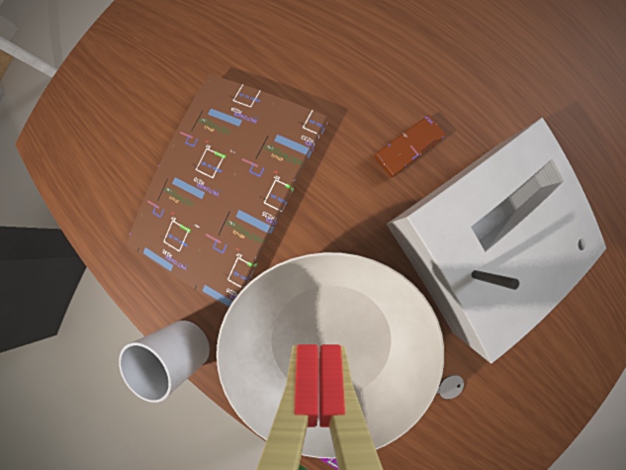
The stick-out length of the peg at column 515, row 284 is 0.045 metres.
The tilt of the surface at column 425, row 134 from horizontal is 0 deg.
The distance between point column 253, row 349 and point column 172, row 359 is 0.067 metres.
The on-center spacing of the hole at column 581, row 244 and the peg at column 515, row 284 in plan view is 0.097 metres.
